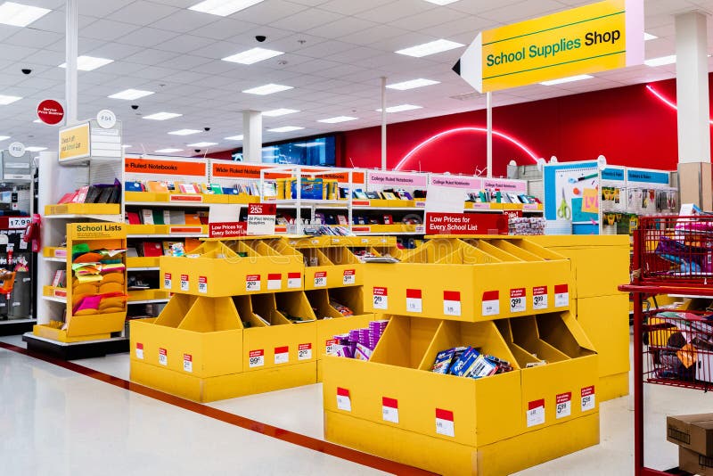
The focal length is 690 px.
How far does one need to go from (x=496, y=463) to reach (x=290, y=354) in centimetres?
229

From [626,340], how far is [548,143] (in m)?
9.99

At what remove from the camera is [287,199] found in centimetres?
734

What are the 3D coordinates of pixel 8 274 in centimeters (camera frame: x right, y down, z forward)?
(-357, 38, 708)

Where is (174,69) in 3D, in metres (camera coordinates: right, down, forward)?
(-3.16, -2.91, 11.97)

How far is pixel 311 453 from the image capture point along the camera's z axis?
3666 millimetres

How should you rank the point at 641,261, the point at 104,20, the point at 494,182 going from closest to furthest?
the point at 641,261, the point at 104,20, the point at 494,182

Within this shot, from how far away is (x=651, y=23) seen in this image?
942cm

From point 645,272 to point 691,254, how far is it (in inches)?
8.6

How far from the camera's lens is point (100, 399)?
4.94m

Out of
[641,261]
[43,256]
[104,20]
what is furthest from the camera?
[104,20]

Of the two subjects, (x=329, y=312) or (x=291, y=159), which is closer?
(x=329, y=312)

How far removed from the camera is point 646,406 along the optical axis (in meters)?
4.59

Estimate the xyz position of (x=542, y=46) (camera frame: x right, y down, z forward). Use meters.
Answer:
(1.37, -1.41, 5.09)

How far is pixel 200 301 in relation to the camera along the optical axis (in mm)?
5195

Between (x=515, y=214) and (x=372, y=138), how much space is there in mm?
10164

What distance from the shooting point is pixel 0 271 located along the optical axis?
712cm

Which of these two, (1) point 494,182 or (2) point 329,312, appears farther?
(1) point 494,182

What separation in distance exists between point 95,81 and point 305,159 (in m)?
7.98

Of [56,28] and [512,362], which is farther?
[56,28]

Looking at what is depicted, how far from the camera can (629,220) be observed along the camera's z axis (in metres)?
8.48

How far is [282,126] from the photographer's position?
18031 mm

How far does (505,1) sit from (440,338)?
623cm
